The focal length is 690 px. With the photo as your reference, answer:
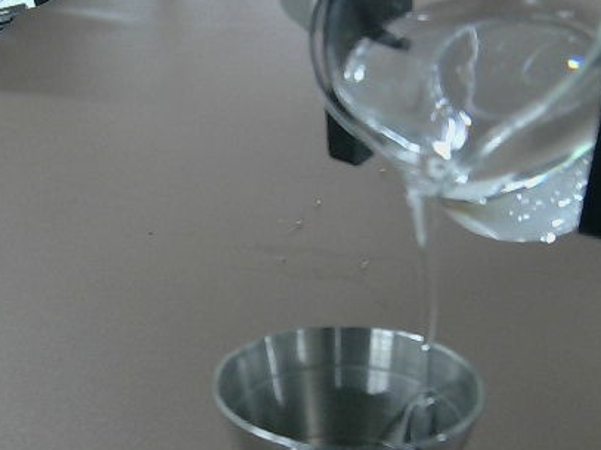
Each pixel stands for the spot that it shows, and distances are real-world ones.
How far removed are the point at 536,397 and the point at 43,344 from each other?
0.849ft

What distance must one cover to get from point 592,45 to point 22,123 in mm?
573

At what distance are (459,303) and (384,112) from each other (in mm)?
286

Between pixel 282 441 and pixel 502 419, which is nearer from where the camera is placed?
pixel 282 441

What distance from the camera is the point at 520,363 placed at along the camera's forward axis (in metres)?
0.347

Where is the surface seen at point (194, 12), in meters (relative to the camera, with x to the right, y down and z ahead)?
(-0.125, -0.249, 0.815)

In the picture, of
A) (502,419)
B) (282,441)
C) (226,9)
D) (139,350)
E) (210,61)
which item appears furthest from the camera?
(226,9)

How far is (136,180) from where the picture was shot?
510mm

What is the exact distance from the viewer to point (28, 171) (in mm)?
527

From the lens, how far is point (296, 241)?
0.440 metres

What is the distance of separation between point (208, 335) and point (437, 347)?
25.4 cm

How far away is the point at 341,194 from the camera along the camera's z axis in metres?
0.484

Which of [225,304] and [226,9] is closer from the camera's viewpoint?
[225,304]

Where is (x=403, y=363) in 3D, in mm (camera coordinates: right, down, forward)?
(21, 28, 138)

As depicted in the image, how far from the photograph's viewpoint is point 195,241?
1.459 feet

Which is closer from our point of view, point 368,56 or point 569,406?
point 368,56

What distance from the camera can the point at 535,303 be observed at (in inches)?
15.13

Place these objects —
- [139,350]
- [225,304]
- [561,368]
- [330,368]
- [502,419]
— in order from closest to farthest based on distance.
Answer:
1. [330,368]
2. [502,419]
3. [561,368]
4. [139,350]
5. [225,304]

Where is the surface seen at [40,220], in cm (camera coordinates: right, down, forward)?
(-17.9, -0.3, 47.1)

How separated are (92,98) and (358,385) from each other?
0.554 meters

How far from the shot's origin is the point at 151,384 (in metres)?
0.346

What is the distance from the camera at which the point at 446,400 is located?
12.9 cm

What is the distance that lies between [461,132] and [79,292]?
338 mm
